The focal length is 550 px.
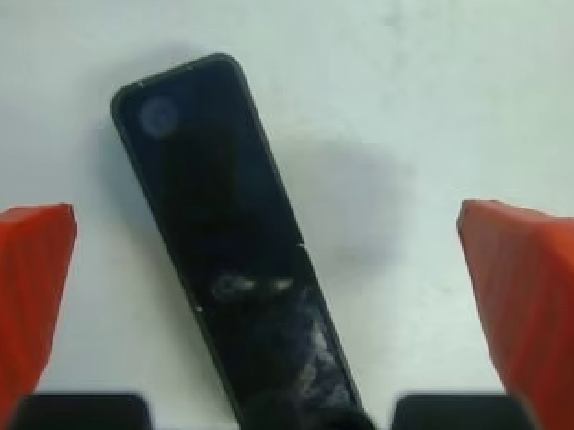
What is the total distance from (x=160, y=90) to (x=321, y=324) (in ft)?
0.189

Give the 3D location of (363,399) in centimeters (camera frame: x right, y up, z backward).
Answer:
(1.9, -4.7, -13.7)

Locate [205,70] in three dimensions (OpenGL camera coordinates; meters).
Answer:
(-0.016, 0.028, -0.109)

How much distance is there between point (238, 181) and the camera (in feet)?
0.365

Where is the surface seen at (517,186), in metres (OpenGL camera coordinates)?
(0.056, 0.007, -0.138)

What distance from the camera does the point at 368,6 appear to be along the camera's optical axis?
0.421 feet

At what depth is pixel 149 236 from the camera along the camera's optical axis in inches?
4.93

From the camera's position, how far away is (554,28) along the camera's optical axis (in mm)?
135

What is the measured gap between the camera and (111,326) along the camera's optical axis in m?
0.126

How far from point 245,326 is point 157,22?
0.068 meters

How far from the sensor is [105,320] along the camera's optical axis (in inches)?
4.95

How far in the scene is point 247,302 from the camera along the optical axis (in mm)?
114

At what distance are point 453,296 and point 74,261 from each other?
0.302 feet

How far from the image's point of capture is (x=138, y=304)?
0.126 metres

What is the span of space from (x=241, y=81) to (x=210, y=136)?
1.2 centimetres

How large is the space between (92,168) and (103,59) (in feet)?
0.077

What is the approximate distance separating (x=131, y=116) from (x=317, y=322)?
5.7cm

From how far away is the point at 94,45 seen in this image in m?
0.120
